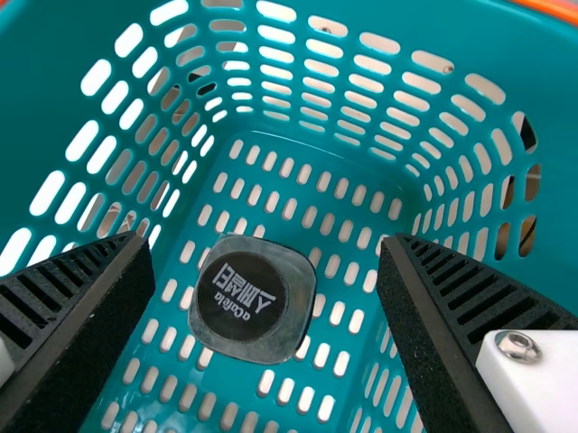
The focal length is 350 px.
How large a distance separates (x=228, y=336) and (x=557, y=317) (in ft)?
0.37

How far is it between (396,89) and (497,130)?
0.07m

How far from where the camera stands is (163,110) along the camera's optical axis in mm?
248

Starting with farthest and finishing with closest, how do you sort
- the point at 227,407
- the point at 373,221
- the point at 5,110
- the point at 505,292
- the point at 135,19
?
the point at 373,221 > the point at 227,407 > the point at 135,19 > the point at 5,110 > the point at 505,292

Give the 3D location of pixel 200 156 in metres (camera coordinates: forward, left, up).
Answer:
(0.317, 0.079, 0.049)

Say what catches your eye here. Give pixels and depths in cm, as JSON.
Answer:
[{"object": "teal basket", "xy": [53, 59], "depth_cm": 16.2}]

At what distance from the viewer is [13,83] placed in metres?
0.15

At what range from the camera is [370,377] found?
0.27 metres

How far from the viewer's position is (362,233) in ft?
1.07

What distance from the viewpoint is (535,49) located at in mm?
171

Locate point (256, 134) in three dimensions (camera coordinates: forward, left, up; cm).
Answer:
(34.8, 3.2, 7.5)

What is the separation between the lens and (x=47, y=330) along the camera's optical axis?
0.241ft

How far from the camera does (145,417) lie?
28.7cm

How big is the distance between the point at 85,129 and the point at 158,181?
8.1 centimetres

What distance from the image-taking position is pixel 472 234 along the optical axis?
0.22 meters

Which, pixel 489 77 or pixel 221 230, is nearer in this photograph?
pixel 489 77

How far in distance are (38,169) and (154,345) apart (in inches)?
7.34

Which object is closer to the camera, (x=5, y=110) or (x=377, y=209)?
(x=5, y=110)
